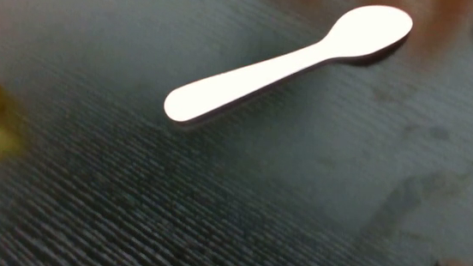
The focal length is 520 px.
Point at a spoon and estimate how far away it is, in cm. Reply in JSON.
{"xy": [290, 64], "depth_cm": 32.2}
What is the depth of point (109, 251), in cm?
27.6
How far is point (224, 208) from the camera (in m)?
0.282
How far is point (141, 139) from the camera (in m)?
0.305
